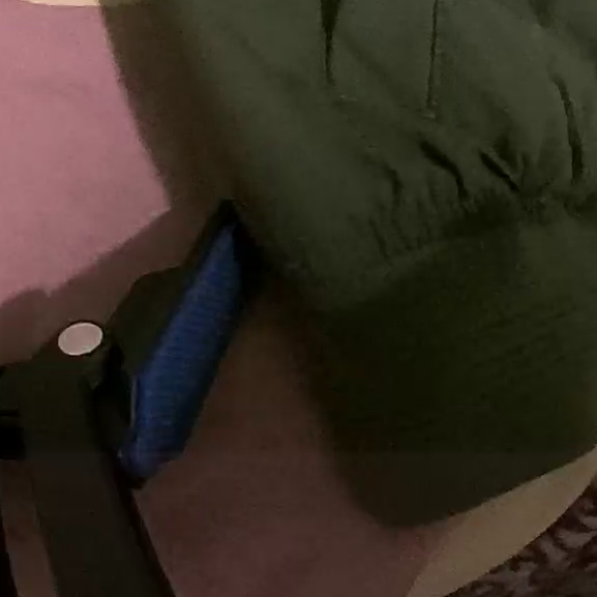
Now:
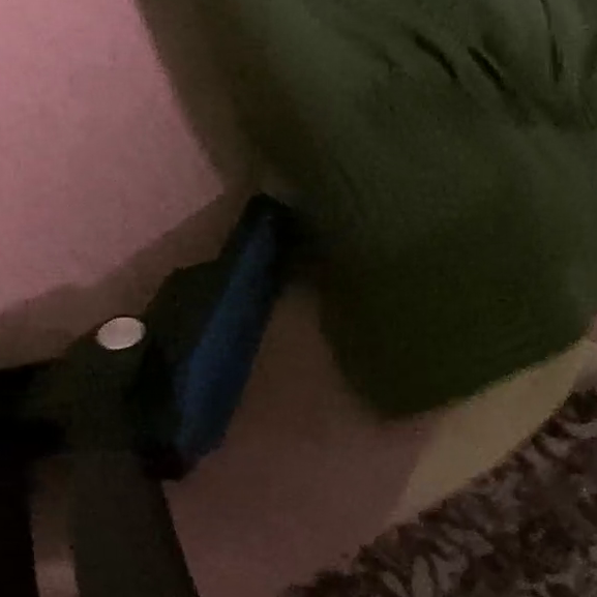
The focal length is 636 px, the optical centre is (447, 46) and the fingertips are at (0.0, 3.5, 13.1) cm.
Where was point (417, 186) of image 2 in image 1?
[424, 299]
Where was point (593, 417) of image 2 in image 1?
out of view
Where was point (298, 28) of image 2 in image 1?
[298, 142]
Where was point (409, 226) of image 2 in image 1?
[414, 325]
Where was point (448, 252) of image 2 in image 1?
[458, 365]
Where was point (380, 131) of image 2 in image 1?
[384, 250]
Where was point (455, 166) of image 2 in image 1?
[463, 275]
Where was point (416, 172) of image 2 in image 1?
[422, 284]
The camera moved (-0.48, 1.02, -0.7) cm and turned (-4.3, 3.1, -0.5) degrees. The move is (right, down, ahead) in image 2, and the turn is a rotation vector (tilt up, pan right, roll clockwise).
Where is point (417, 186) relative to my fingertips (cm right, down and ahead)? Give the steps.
Same point in image 1: (424, 299)
Lens distortion: too large to triangulate
Depth by eye ≈ 12.6 cm
Right of the camera = (x - centre x) · depth / focal length = (417 - 447) · 12.6 / 636 = -0.6 cm
Down from the camera = (y - centre y) · depth / focal length = (186 - 46) · 12.6 / 636 = 2.8 cm
Offset = (right, down, depth) - fingertips = (-0.6, 2.8, 12.6) - (0.0, 3.5, 13.1) = (-0.6, -0.7, -0.5) cm
Between the fingers? yes
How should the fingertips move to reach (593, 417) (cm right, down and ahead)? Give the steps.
Same point in image 1: out of view, so can't triangulate
Depth by eye ≈ 14.8 cm
Right of the camera ≈ 4.0 cm
Down from the camera ≈ 10.0 cm
Offset = (right, down, depth) - fingertips = (4.0, 10.0, 14.8) - (0.0, 3.5, 13.1) = (4.0, 6.5, 1.7) cm
Between the fingers? no
